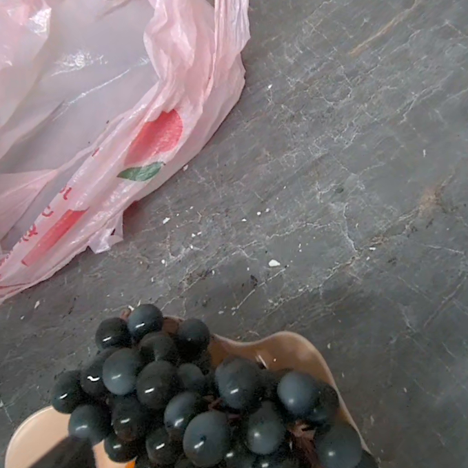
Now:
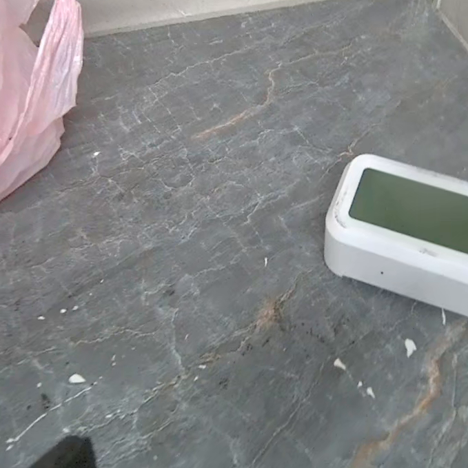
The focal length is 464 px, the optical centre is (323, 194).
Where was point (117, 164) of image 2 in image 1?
[287, 91]
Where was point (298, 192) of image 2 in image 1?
[453, 83]
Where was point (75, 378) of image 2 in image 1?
[273, 263]
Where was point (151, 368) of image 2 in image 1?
[329, 252]
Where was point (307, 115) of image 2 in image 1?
[457, 6]
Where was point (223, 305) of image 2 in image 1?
[387, 195]
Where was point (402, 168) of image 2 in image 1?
out of view
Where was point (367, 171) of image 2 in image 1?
out of view
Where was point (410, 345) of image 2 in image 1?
out of view
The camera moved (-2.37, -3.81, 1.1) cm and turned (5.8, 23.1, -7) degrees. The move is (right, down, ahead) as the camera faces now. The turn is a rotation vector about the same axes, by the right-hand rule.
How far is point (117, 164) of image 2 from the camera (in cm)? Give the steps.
Match in image 1: (287, 91)
Lens distortion: small, but non-square pixels can throw off triangulation
Depth ≈ 38.4 cm
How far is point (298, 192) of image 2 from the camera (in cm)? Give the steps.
Match in image 1: (453, 83)
Lens distortion: small, but non-square pixels can throw off triangulation
Depth ≈ 37.3 cm
